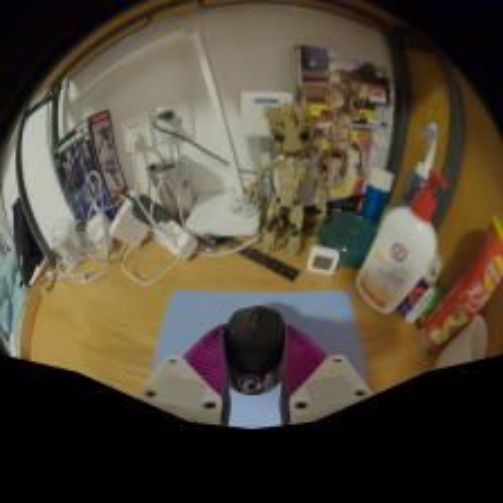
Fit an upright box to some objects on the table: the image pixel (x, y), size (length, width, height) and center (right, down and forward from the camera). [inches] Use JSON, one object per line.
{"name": "small white digital thermometer", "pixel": [319, 259], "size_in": [1.8, 0.5, 1.6], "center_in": [4.2, 0.6, 11.1]}

